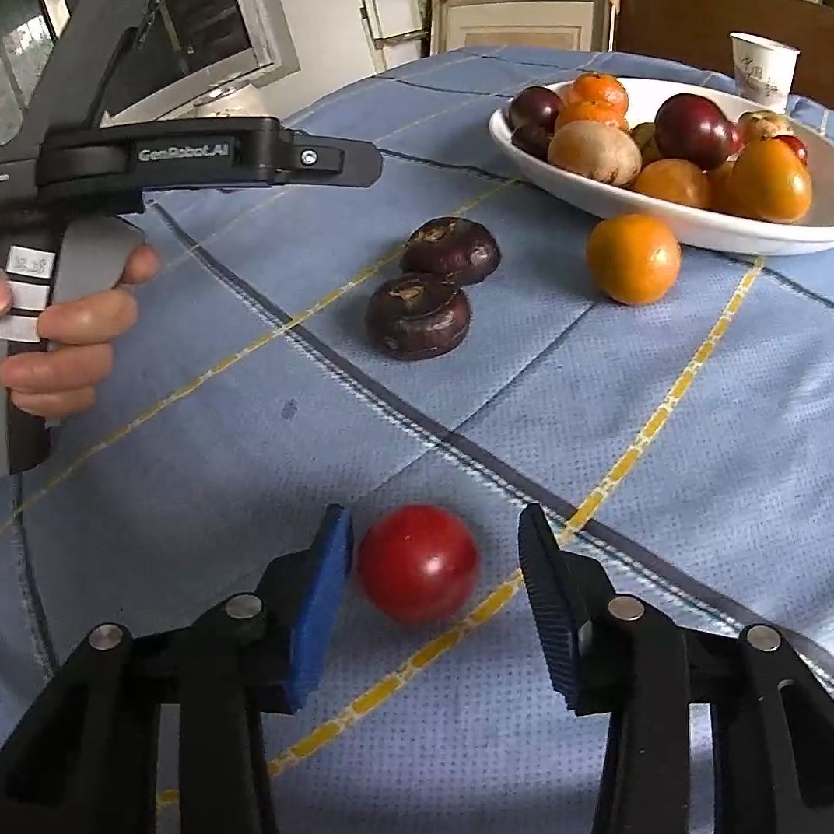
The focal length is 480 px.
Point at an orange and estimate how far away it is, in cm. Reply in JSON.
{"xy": [630, 253], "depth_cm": 16.8}
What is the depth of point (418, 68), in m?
0.541
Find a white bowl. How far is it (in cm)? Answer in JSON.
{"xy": [730, 232], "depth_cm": 16.6}
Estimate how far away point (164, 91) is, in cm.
97.7
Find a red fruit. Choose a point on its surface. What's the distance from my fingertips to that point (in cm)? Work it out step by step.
Where the fingertips would meet: at (441, 528), depth ≈ 12.9 cm
Red fruit: at (418, 555), depth ≈ 11.0 cm
Forward = object depth − fingertip depth = 11.0 − 12.9 = -1.9 cm
Right of the fingertips ≈ -0.5 cm
Down from the fingertips ≈ 0.1 cm
Distance = √(forward² + right² + down²) = √((-1.9)² + (-0.5)² + 0.1²) = 2.0 cm
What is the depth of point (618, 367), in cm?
17.1
